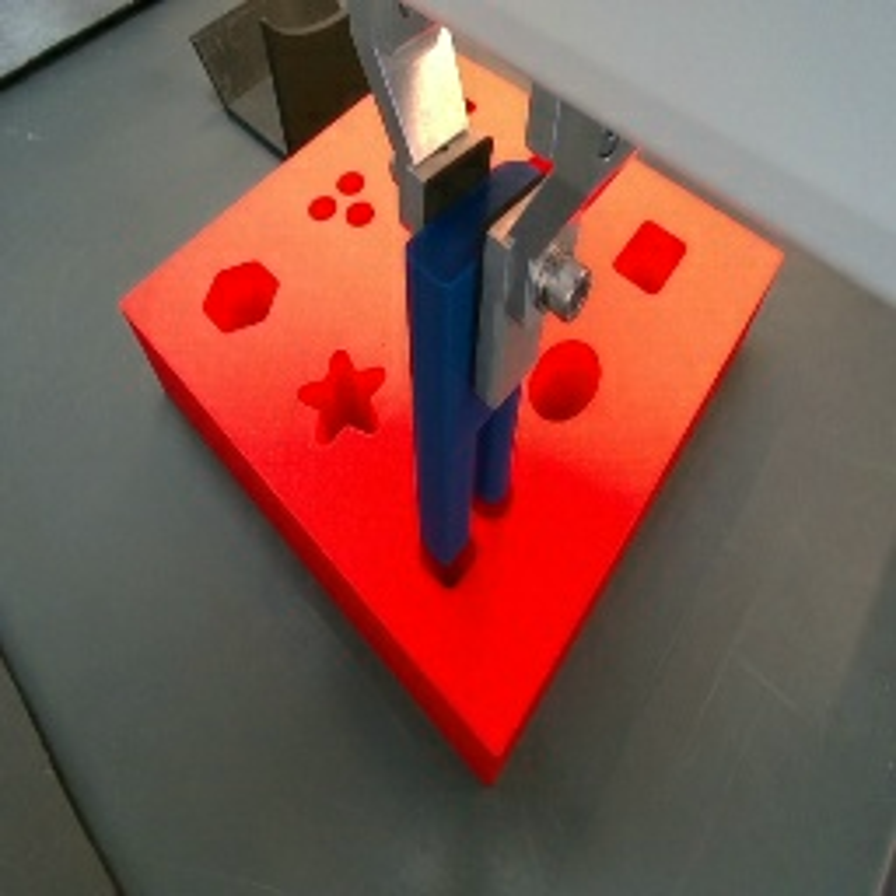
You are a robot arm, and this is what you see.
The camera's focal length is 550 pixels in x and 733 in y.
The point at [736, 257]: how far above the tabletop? approximately 1.9 inches
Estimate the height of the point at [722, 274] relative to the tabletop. approximately 1.9 inches
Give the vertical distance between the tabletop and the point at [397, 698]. approximately 0.0 inches
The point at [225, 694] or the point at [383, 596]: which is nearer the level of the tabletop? the point at [225, 694]
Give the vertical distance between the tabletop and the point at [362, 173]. approximately 2.0 inches
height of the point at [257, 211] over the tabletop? approximately 2.0 inches
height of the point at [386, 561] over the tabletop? approximately 1.9 inches
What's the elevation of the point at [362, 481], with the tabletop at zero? approximately 1.9 inches
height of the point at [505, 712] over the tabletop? approximately 1.9 inches
